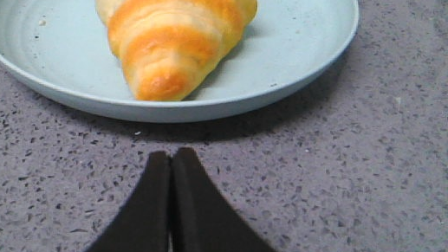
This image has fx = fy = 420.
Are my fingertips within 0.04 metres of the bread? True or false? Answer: False
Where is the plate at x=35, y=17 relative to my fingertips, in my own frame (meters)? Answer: left: 0.081, then up: 0.010, then forward: 0.148
